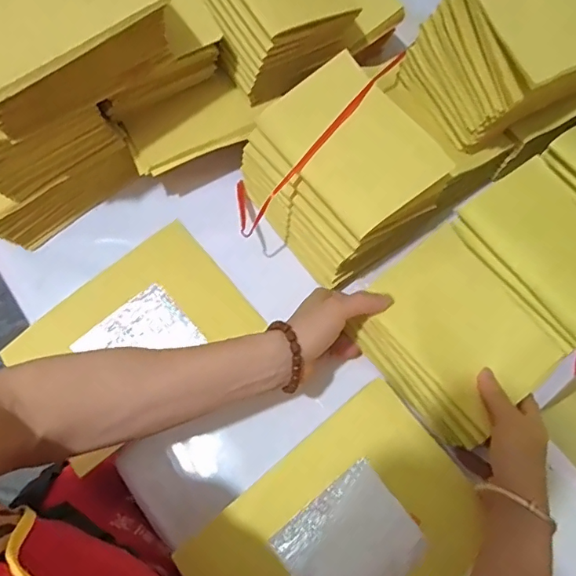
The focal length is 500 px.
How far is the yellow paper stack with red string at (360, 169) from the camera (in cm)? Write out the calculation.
Opposite edges: (275, 101), (399, 245)
True size ≈ 19.1 cm
Size in pixels = √((399 - 275)² + (245 - 101)²) = 190 px
Depth = focal length · true size / size in pixels = 500 · 19.1 / 190 = 50.3 cm
